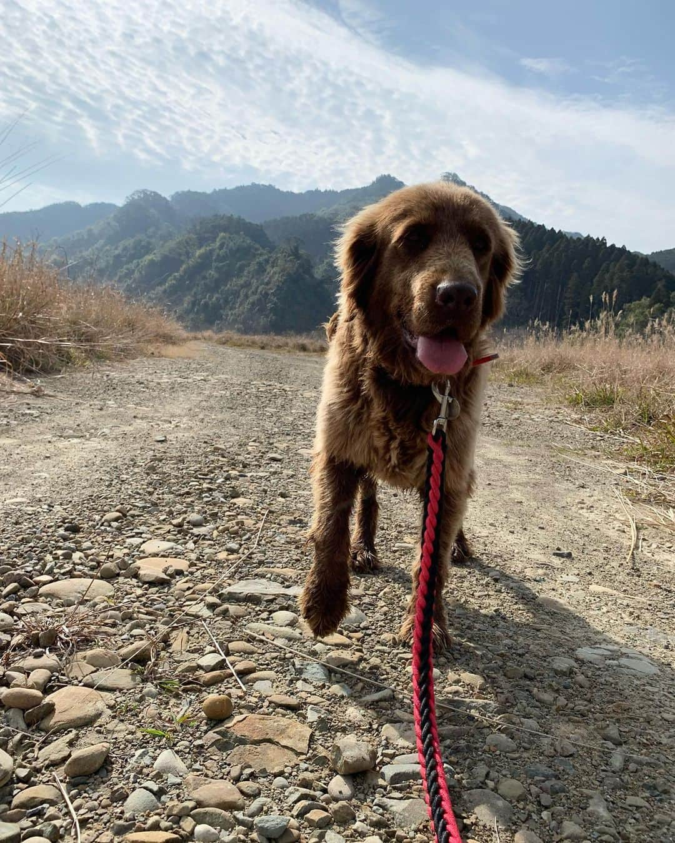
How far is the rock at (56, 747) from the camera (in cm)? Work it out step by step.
Endpoints: (36, 761), (76, 736)
True span ≈ 3.3 cm
Apparent span = √((76 − 36)² + (761 − 736)²) = 47 px
Focal length ≈ 670 px
Distance from the camera = focal length × true span / apparent span = 670 × 3.3 / 47 = 47.0 cm
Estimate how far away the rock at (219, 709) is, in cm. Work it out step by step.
Endpoints: (201, 707), (233, 707)
True span ≈ 2.5 cm
Apparent span = 233 − 201 = 32 px
Distance from the camera = focal length × true span / apparent span = 670 × 2.5 / 32 = 52.3 cm
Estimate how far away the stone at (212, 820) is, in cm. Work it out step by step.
Endpoints: (190, 814), (234, 824)
True span ≈ 3.0 cm
Apparent span = √((234 − 190)² + (824 − 814)²) = 45 px
Distance from the camera = focal length × true span / apparent span = 670 × 3.0 / 45 = 44.7 cm
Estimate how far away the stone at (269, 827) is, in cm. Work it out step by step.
Endpoints: (253, 825), (289, 825)
True span ≈ 2.3 cm
Apparent span = 289 − 253 = 36 px
Distance from the camera = focal length × true span / apparent span = 670 × 2.3 / 36 = 42.8 cm
